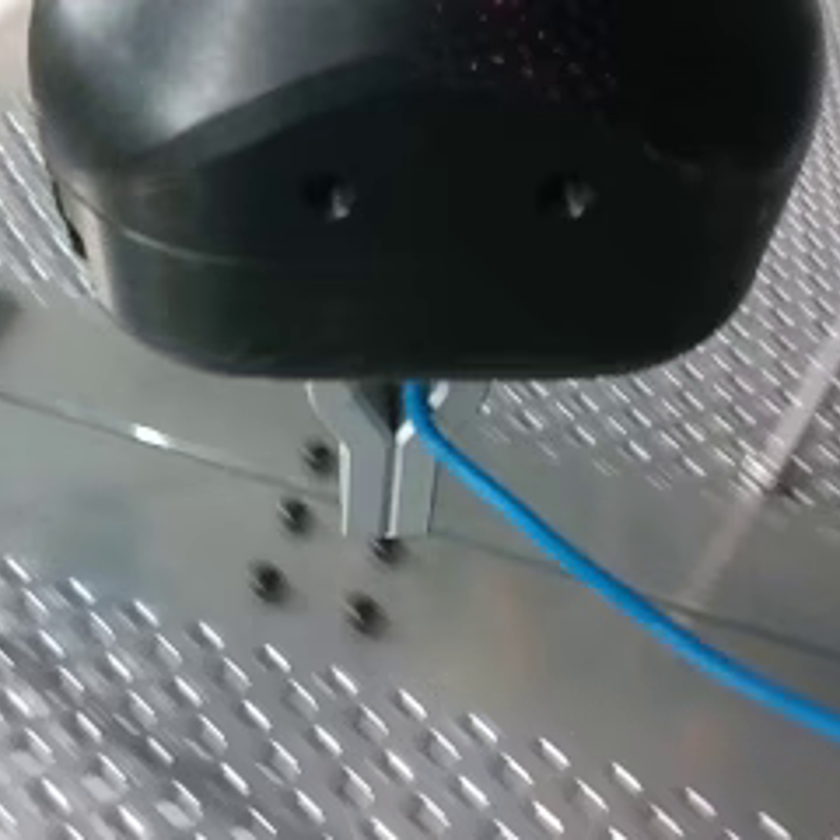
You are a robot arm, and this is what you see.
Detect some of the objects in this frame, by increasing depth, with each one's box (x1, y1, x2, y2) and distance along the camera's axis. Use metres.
black bolt: [346, 592, 385, 634]; 0.318 m
black bolt: [248, 560, 287, 602]; 0.326 m
black bolt: [276, 497, 312, 536]; 0.344 m
black bolt: [301, 441, 336, 476]; 0.365 m

